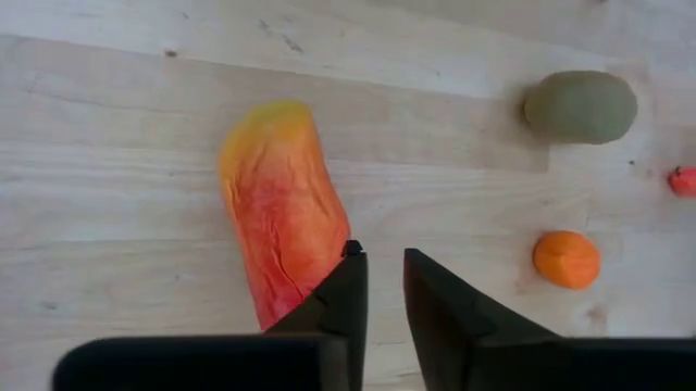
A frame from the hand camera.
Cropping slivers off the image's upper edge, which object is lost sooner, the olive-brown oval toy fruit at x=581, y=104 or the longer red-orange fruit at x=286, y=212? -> The olive-brown oval toy fruit.
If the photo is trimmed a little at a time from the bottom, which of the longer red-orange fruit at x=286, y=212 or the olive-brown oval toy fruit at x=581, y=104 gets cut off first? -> The longer red-orange fruit.
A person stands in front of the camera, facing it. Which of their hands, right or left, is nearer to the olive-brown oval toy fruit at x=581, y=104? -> Left.
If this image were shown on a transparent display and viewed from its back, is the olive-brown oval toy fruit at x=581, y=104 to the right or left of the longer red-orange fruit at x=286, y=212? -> Left.
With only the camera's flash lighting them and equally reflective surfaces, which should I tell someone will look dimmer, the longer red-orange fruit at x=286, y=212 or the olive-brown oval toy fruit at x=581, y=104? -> The olive-brown oval toy fruit.
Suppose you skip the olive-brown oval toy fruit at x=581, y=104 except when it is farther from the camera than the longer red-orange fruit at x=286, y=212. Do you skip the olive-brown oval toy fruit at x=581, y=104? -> No.
